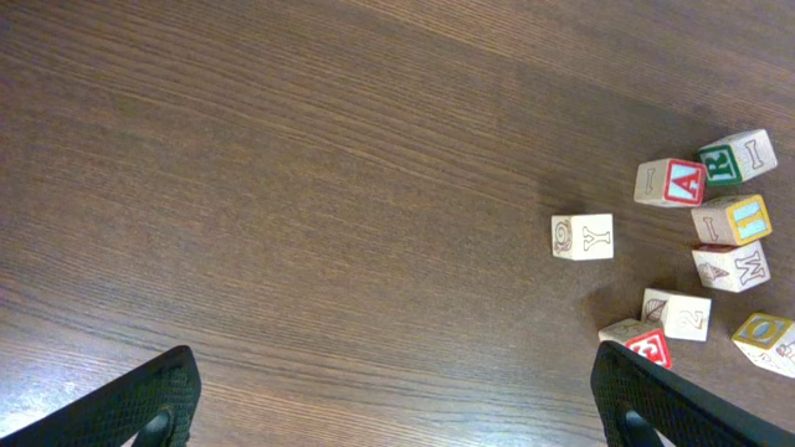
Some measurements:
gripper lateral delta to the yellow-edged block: 23.9 cm right
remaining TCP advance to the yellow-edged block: 18.7 cm
